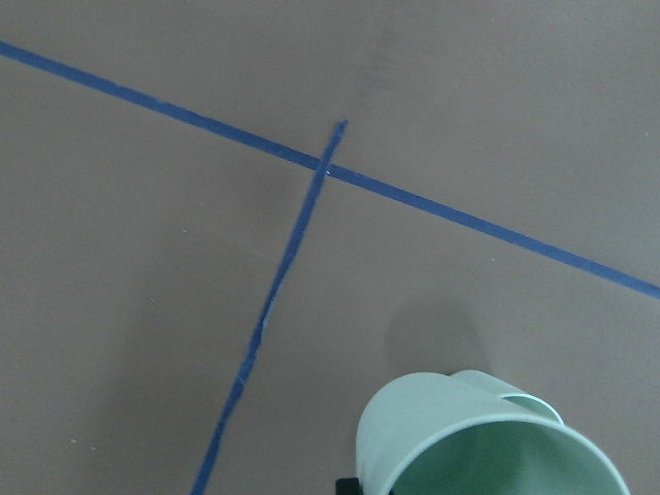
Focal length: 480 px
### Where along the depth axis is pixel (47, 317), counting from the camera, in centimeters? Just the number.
36.7

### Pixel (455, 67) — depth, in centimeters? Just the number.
37.6

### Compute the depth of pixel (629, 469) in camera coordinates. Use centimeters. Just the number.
41.1

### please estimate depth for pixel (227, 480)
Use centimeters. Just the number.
38.4

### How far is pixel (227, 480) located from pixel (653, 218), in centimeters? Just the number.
41.1

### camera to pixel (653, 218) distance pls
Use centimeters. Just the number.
39.8

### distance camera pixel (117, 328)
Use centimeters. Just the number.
37.1

